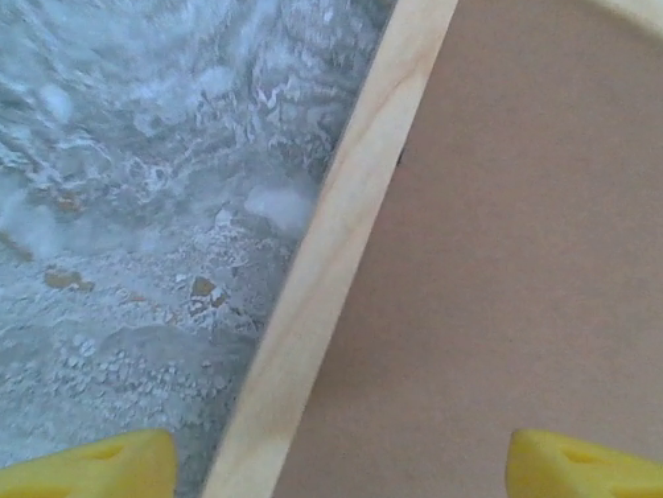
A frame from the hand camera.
Euclidean distance the surface at column 631, row 437 to the surface at column 279, row 361 = 4.3 inches
Euclidean distance the surface at column 165, row 395 to the surface at column 443, row 289 = 3.1 inches
Euclidean distance the surface at column 486, row 399 to the surface at column 433, row 193 = 2.3 inches
the surface at column 433, row 193 distance to camera = 5.7 inches
depth to the surface at column 5, row 419 = 4.8 inches
